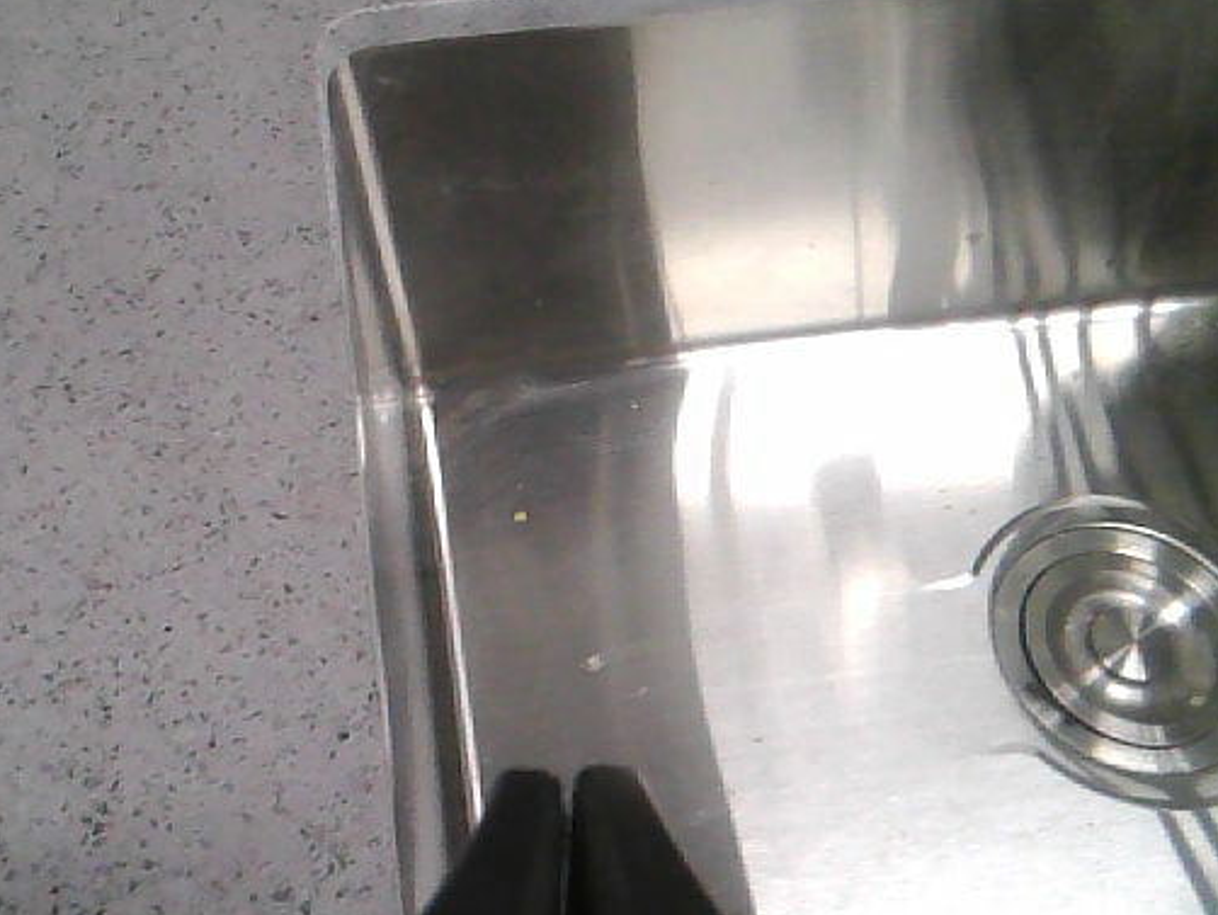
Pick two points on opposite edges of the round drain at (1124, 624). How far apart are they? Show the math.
True size ≈ 12.6 cm
Edges: (1079, 501), (1190, 804)
Size in the image = √((1190 − 1079)² + (804 − 501)²) = 323 px
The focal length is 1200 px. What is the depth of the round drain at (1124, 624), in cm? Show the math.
Distance = focal length × true size / size in the image = 1200 × 12.6 / 323 = 46.8 cm
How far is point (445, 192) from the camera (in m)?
0.427
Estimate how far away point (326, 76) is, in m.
0.360
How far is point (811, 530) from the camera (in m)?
0.500
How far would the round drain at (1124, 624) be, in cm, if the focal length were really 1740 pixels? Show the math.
Distance = focal length × true size / size in the image = 1740 × 12.6 / 323 = 67.9 cm
